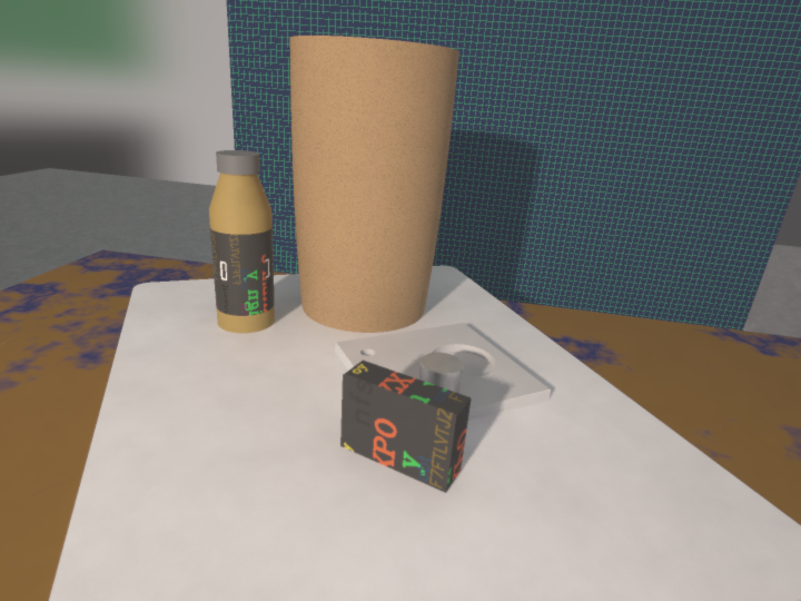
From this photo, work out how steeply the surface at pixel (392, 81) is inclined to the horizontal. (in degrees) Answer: 90°
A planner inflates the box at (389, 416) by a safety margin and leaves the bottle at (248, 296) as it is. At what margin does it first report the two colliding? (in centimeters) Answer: 14.8 cm
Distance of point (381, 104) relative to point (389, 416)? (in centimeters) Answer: 20.9 cm
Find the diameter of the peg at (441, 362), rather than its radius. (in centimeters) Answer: 2.7 cm
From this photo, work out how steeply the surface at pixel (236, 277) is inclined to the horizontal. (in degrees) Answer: 90°
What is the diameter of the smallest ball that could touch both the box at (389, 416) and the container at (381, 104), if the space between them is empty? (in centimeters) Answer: 12.4 cm
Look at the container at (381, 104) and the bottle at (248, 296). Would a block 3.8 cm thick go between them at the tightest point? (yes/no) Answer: No
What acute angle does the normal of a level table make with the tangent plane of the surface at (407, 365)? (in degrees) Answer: 90°
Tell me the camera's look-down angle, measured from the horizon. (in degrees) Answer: 23°
